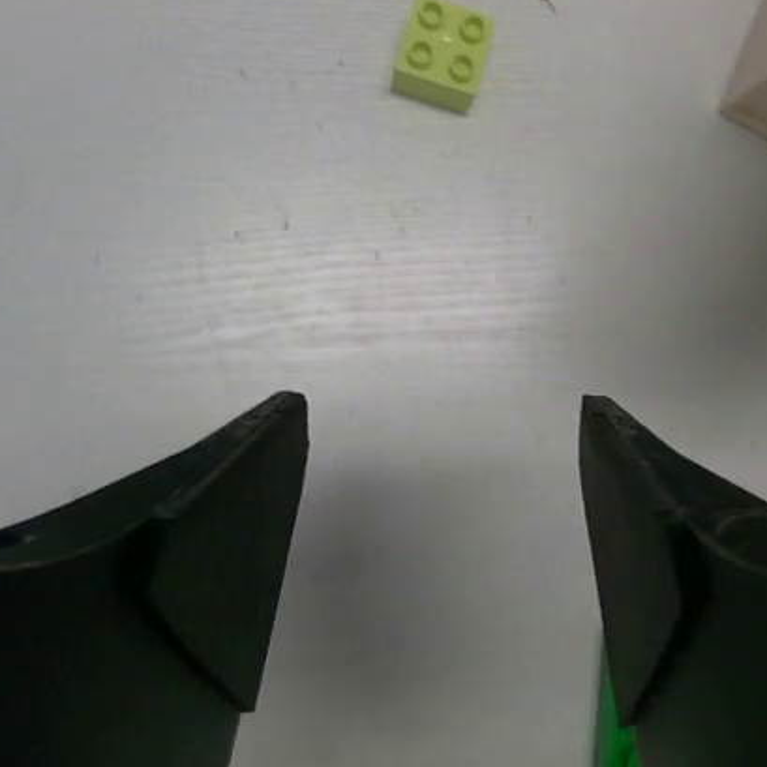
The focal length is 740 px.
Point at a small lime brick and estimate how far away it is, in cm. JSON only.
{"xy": [439, 62], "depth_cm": 27.2}
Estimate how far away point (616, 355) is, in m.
0.294
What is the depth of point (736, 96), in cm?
29.8
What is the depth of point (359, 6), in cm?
28.7
